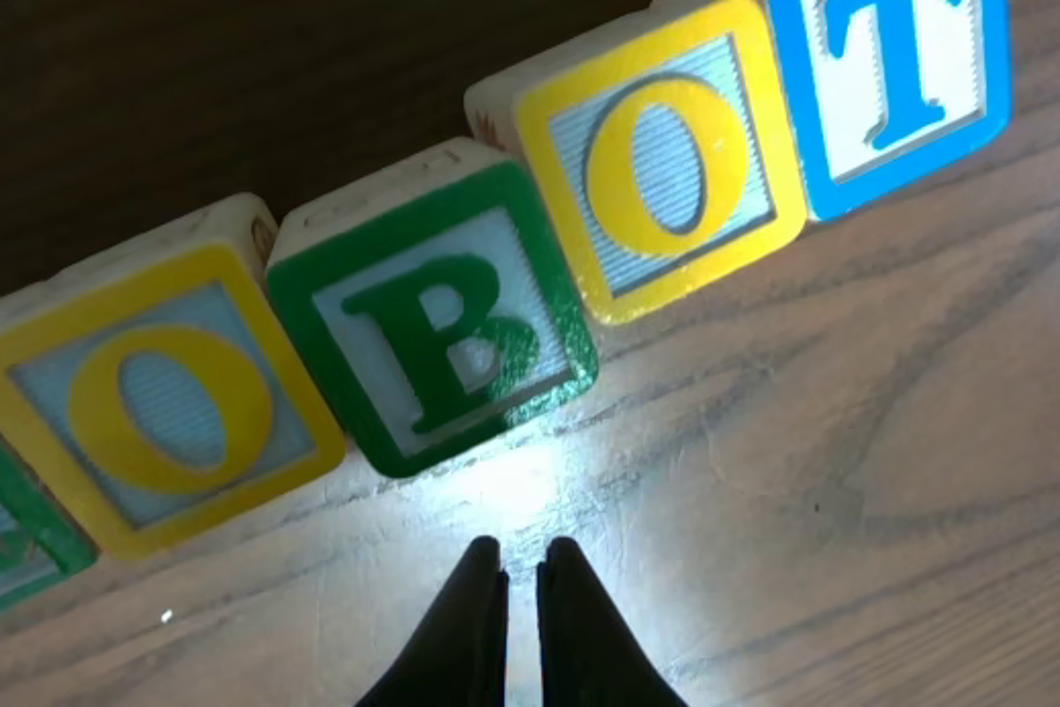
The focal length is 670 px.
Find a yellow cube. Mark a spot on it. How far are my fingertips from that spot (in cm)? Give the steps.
Where the fingertips would meet: at (510, 575), depth ~ 9.5 cm
Yellow cube: at (642, 115), depth ~ 7.2 cm
Ahead = object depth - fingertip depth = 7.2 - 9.5 = -2.3 cm
Right of the fingertips ~ 1.5 cm
Down from the fingertips ~ -5.8 cm
Straight-line distance = sqrt(ahead**2 + right**2 + down**2) = sqrt((-2.3)**2 + 1.5**2 + (-5.8)**2) = 6.4 cm
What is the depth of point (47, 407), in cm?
6.7
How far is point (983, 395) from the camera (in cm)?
14.3
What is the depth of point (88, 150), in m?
0.085
